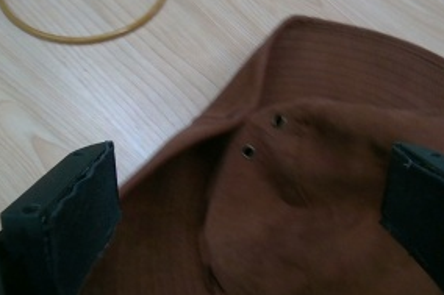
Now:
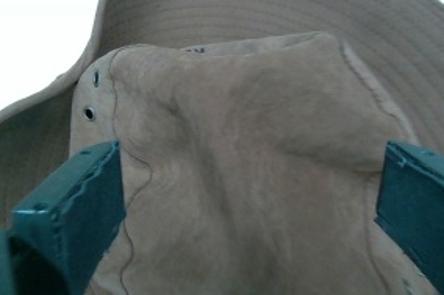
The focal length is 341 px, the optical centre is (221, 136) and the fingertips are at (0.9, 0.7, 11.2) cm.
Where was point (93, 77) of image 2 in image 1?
[273, 120]
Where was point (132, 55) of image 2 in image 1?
[332, 105]
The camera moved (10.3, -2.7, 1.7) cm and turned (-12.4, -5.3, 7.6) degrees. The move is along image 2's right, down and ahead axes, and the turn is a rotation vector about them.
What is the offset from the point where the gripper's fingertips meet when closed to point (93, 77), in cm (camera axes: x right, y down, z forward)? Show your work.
Match in image 1: (273, 120)
Lens distortion: small
Without the rotation = (273, 120) rotated by (12.4, 5.3, -7.6) degrees = (301, 34)
Parallax in x = 301 - 93 = 208 px
Pixels from centre = 301 - 221 = 80 px
Depth = (focal length * move right - pixels from centre * move ahead) / parallax = (341 * 10.3 - 80 * 1.7) / 208 = (3512.3 - 136) / 208 = 3376.3 / 208 = 16.2 cm
Right of the camera = (x - centre x) * depth / focal length = (93 - 221) * 16.2 / 341 = -6.1 cm
Down from the camera = (y - centre y) * depth / focal length = (77 - 136) * 16.2 / 341 = -2.8 cm
Offset = (right, down, depth) - fingertips = (-6.1, -2.8, 16.2) - (0.9, 0.7, 11.2) = (-7.0, -3.5, 5.0) cm
Between the fingers? no
